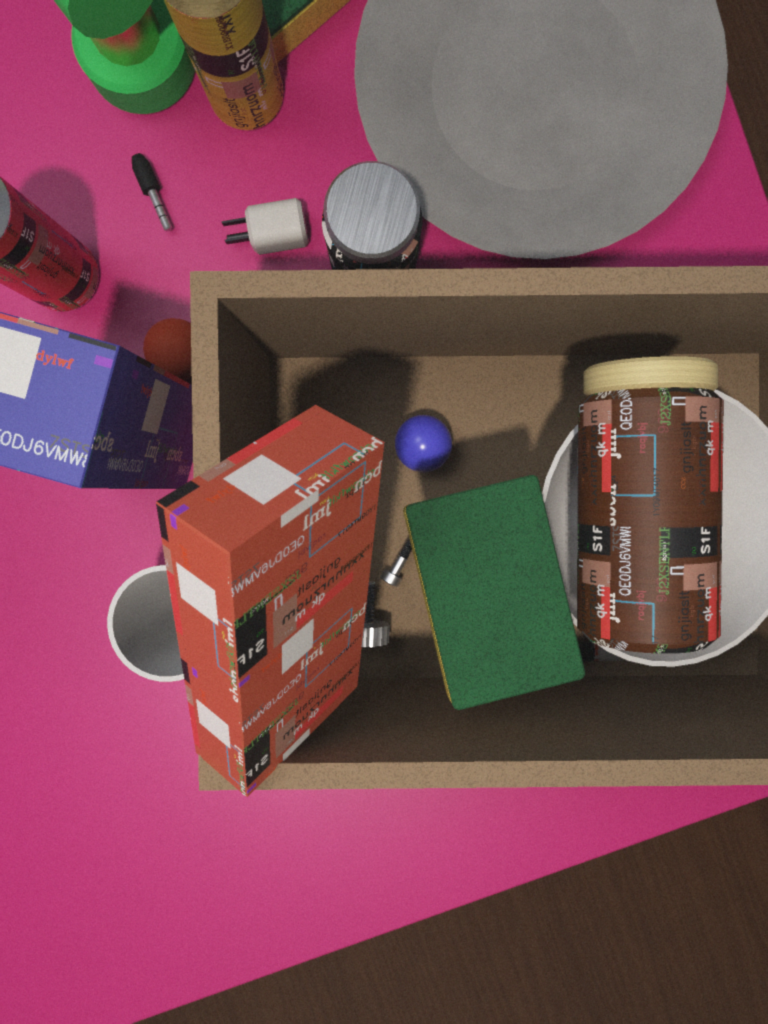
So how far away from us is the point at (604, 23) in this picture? About 525 millimetres.
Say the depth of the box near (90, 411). About 351 millimetres.
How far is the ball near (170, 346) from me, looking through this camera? About 494 millimetres.
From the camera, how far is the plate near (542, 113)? About 527 millimetres.
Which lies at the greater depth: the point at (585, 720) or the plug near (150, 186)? The plug near (150, 186).
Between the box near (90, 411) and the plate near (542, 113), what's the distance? About 388 millimetres.
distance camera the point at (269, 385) About 533 millimetres.
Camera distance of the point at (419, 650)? About 540 millimetres.
